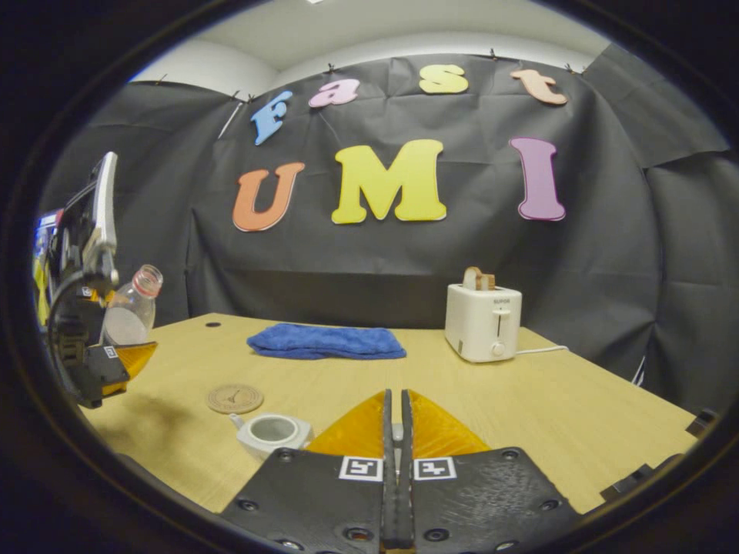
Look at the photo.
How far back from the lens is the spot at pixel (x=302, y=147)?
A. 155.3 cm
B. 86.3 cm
B
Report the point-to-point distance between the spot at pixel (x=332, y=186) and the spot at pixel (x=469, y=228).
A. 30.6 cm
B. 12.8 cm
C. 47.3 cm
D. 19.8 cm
C
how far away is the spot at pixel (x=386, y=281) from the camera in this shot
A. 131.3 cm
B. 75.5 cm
B
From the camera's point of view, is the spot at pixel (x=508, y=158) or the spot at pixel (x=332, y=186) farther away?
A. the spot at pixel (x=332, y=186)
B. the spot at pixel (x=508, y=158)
A
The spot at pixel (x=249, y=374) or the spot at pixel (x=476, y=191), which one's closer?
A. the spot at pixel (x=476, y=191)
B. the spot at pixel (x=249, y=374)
B
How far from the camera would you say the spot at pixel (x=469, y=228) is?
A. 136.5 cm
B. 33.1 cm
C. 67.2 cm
C
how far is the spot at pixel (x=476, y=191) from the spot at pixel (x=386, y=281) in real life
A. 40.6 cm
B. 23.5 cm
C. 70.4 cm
A
